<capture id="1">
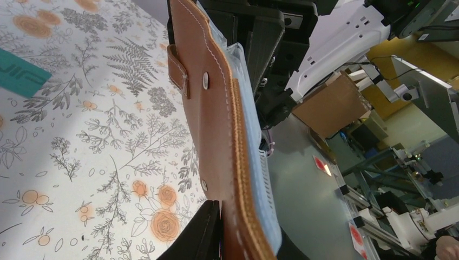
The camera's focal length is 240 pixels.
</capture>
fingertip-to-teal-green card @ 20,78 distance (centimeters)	31.6
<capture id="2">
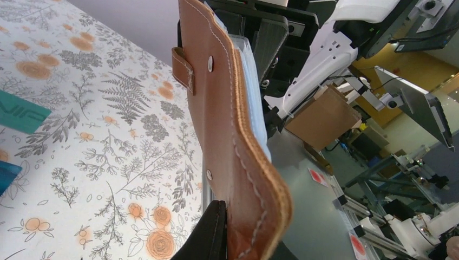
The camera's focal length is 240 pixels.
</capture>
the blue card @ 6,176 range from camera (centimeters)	24.6
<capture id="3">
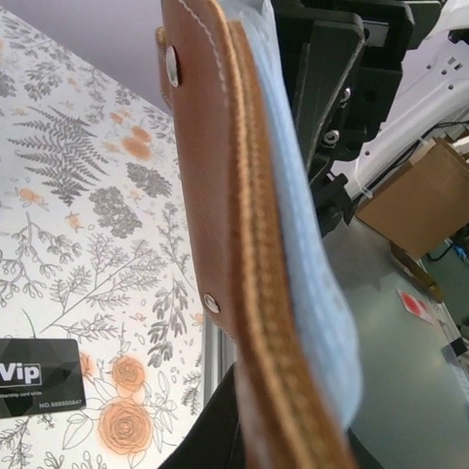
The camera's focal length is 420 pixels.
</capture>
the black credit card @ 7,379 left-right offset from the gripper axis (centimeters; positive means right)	-16.6
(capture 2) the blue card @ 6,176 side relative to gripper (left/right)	left
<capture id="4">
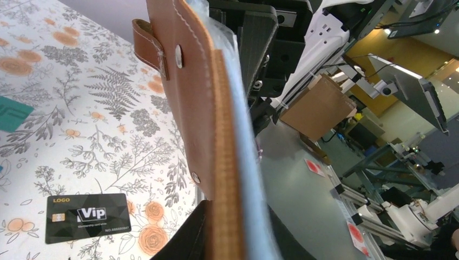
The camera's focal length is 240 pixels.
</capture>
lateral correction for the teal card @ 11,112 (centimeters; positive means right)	-28.4
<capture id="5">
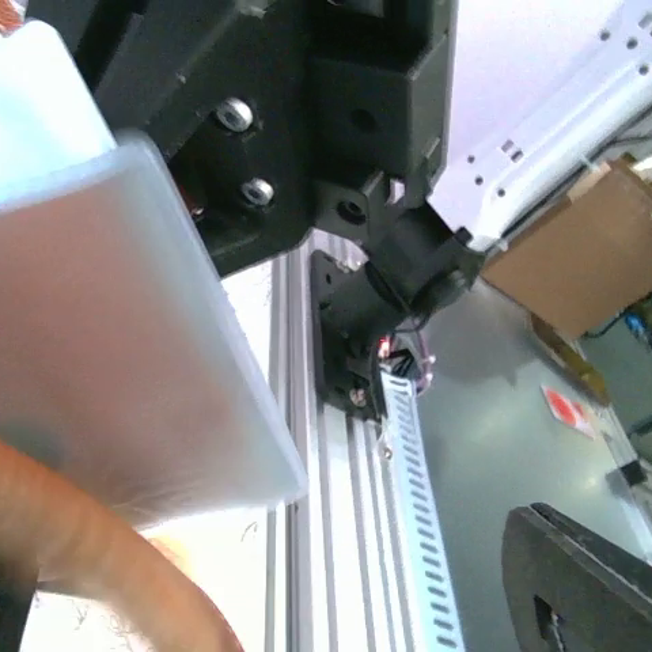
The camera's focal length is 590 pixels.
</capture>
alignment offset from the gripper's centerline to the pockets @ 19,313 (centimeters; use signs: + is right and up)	(-3.2, +4.2)
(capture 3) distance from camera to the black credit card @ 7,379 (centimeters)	26.5
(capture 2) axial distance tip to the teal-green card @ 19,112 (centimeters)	20.6
